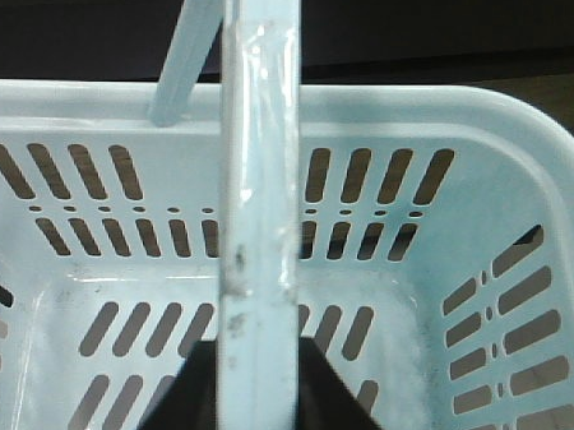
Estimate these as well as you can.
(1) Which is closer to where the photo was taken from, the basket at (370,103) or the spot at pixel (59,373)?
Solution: The nearer one is the basket at (370,103).
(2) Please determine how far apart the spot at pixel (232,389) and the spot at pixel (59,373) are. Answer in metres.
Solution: 0.262 metres or so.
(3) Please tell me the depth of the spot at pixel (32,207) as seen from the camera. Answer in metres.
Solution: The depth is 0.293 metres.
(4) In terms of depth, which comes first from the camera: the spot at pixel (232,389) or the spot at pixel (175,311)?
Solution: The spot at pixel (232,389) sits closer.
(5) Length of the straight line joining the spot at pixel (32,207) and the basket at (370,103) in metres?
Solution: It's about 0.166 metres.
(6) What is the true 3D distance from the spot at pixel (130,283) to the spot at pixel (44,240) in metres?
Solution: Just about 0.054 metres.
